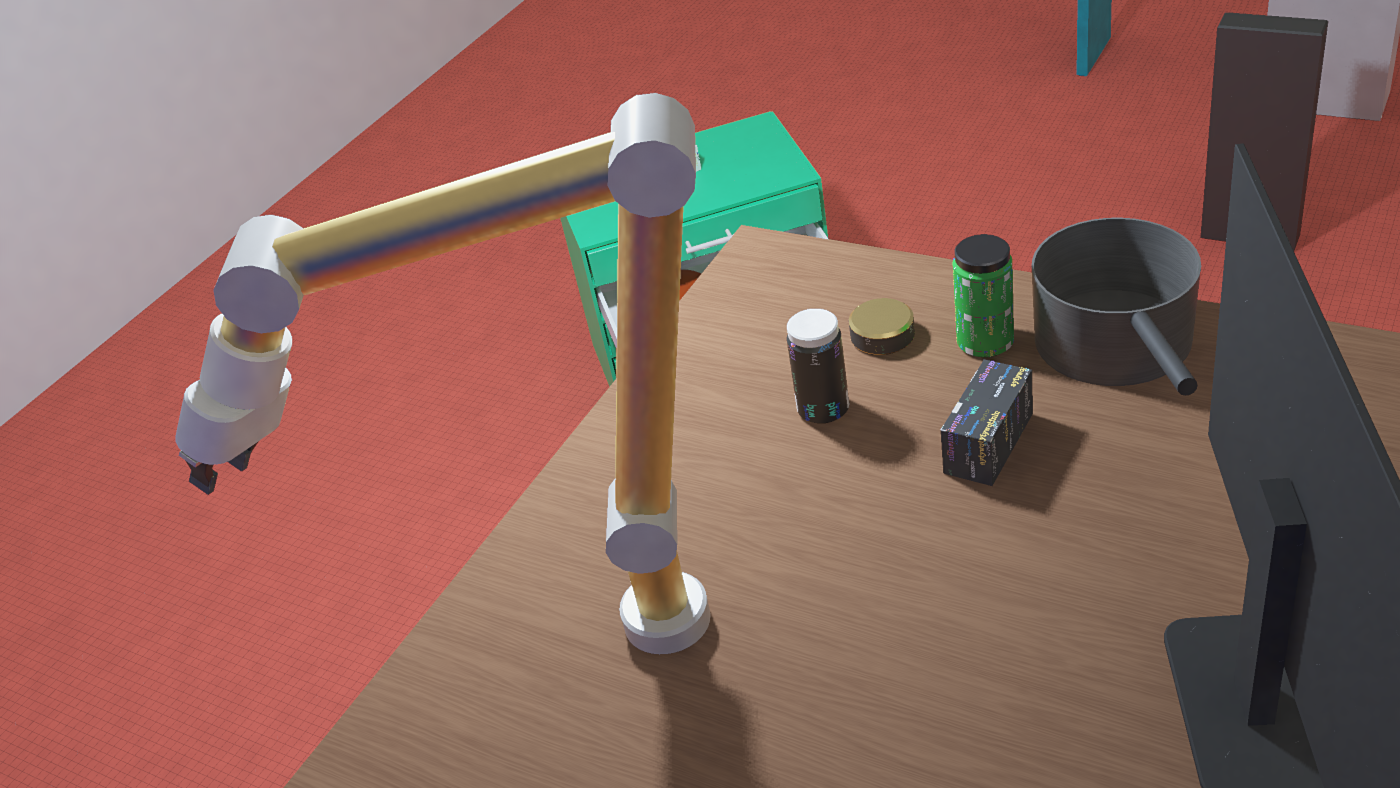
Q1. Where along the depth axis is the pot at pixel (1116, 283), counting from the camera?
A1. ~190cm

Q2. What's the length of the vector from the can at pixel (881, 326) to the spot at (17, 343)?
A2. ~254cm

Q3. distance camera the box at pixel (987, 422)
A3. ~165cm

